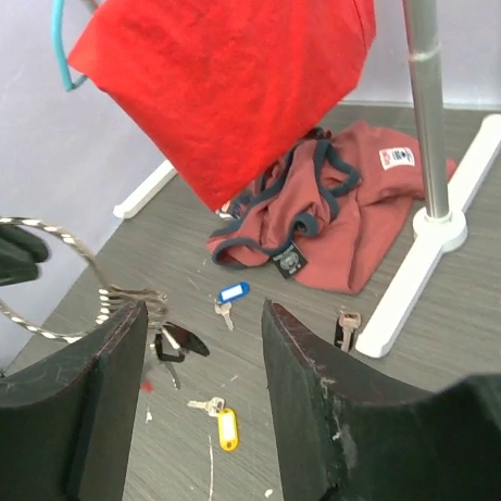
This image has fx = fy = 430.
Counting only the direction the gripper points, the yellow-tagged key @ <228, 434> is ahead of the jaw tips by 8.2 centimetres.
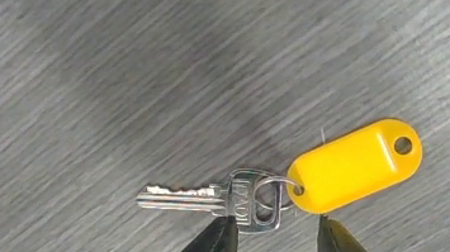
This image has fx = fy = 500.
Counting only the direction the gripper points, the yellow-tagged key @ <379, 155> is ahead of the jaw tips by 3.3 centimetres.
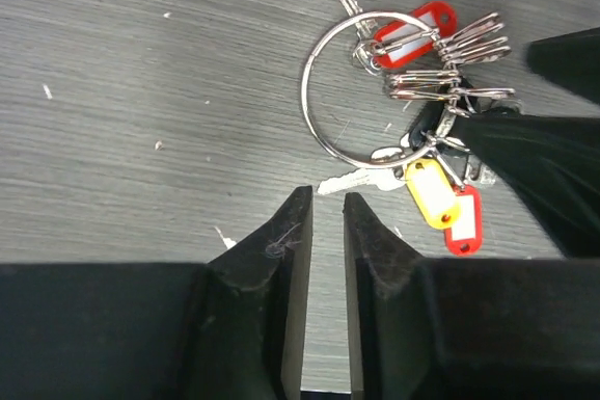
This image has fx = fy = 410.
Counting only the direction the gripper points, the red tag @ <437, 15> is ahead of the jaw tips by 10.9 centimetres.
